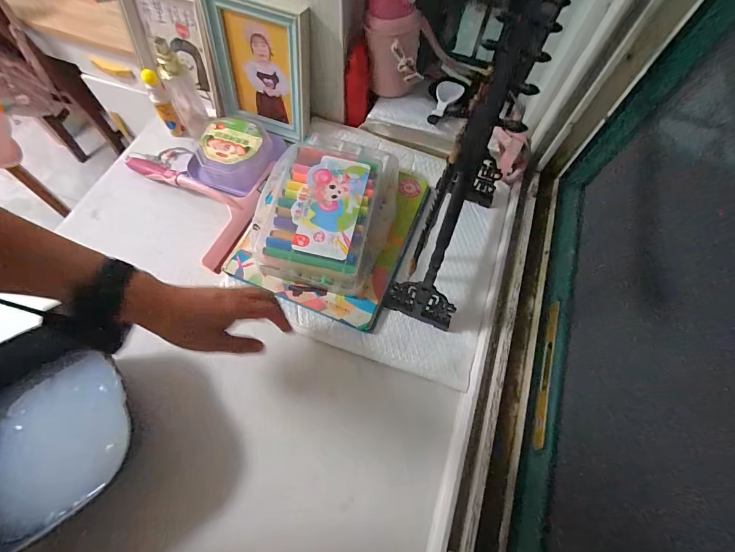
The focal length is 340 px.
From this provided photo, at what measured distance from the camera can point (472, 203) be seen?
0.600 metres

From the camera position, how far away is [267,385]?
1.597 feet

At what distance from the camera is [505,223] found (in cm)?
57.7

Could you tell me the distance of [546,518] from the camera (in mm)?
357

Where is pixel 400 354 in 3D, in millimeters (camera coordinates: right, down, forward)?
(46, 111, 484)

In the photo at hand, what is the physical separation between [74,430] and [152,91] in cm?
51.3

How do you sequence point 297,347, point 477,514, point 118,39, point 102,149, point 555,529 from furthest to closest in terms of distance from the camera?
point 102,149 > point 118,39 > point 297,347 > point 477,514 > point 555,529

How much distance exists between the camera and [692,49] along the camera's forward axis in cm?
38.1

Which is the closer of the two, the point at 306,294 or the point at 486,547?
the point at 486,547

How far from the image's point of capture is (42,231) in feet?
0.963

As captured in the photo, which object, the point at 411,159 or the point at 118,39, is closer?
the point at 411,159

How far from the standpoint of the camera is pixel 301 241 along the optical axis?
0.467 m

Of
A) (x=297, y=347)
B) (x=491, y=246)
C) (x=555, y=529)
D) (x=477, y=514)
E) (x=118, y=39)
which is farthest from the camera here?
(x=118, y=39)

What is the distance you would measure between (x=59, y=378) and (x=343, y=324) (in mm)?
364

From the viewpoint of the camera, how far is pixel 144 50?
609 millimetres

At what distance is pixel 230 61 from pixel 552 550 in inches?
31.10

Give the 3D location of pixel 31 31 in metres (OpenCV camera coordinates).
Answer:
(-1.121, -0.812, 1.145)

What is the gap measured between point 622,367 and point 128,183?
0.769m

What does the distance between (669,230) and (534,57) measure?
0.353m

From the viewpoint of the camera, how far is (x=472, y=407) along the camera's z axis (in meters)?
0.461

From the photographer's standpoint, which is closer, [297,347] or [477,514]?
[477,514]

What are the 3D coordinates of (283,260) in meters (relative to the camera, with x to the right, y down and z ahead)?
(-0.115, -0.021, 0.469)

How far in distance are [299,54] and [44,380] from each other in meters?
0.566
